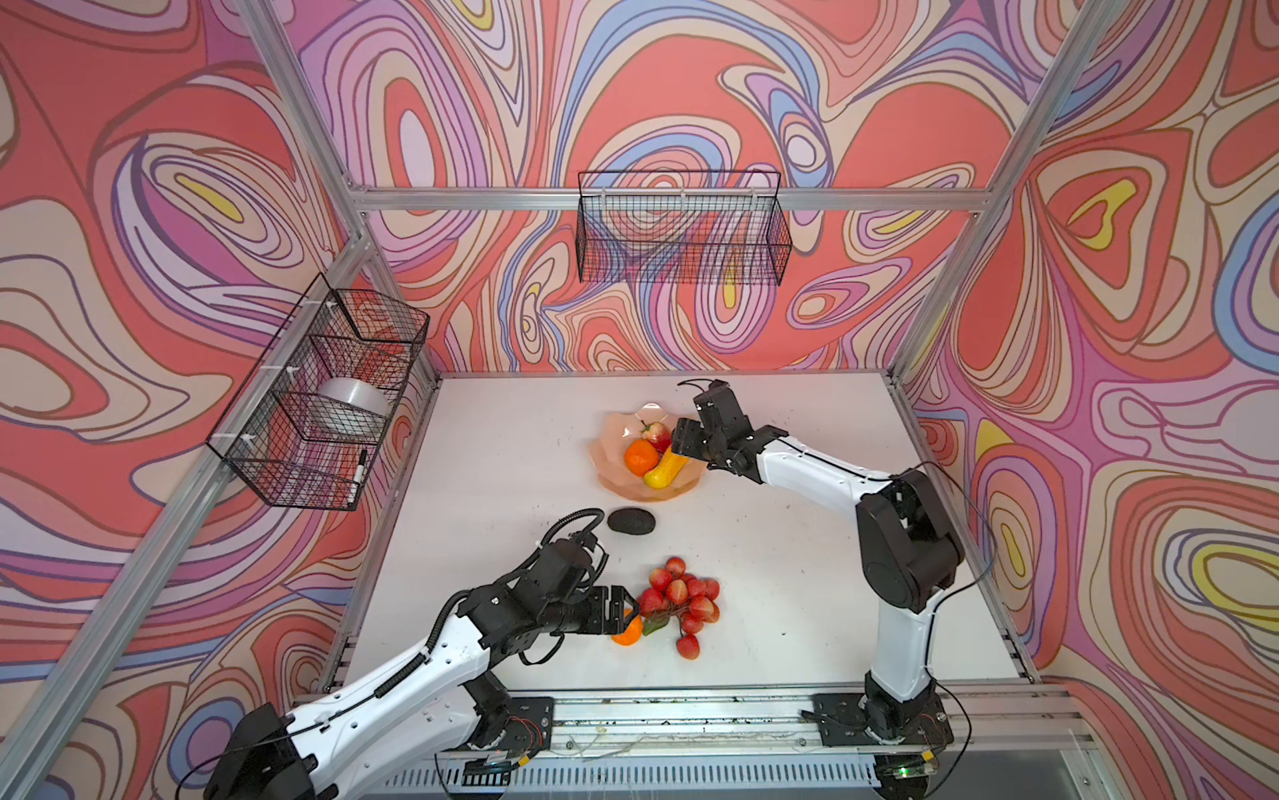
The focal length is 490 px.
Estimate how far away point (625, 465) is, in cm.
102.0
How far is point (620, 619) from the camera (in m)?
0.70
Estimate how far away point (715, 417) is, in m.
0.76
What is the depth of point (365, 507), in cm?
98.8
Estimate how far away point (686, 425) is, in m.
0.86
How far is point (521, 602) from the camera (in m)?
0.61
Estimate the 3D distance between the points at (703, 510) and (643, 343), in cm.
45.5
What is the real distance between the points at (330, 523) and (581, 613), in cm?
52.2
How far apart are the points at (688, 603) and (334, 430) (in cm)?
62.3
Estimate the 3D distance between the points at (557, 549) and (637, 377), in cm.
72.2
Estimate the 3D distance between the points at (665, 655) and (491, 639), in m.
0.38
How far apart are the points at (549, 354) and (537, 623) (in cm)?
76.9
